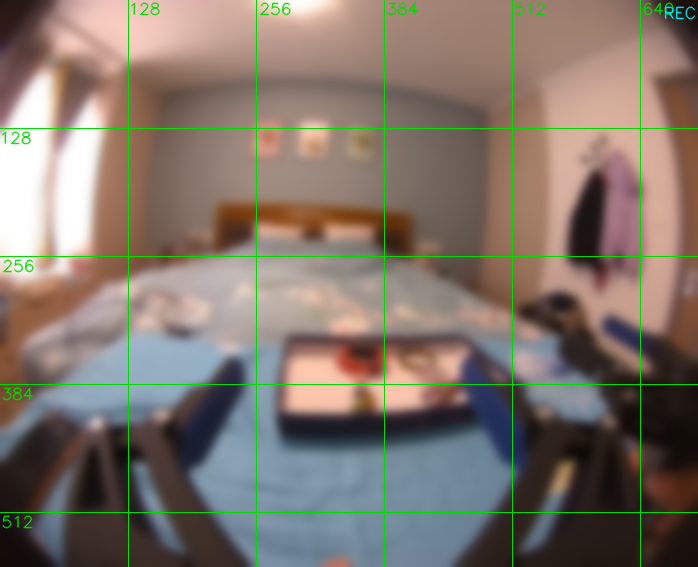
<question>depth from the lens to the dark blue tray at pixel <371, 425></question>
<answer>Around 9.2 in.</answer>
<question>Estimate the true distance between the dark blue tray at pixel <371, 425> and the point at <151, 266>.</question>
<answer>Around 112.6 in.</answer>
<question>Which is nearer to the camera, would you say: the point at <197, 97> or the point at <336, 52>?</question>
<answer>The point at <336, 52>.</answer>
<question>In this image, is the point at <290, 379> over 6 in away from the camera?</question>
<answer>Yes.</answer>
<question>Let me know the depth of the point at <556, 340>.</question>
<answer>Around 18.9 in.</answer>
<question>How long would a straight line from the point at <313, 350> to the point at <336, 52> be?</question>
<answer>Around 93.9 in.</answer>
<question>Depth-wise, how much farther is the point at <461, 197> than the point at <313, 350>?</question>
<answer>Around 81.8 in.</answer>
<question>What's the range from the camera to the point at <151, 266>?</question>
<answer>Around 86.1 in.</answer>
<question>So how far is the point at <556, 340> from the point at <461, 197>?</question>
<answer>Around 91.0 in.</answer>
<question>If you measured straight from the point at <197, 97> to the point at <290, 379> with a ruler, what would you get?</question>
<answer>Around 120.4 in.</answer>
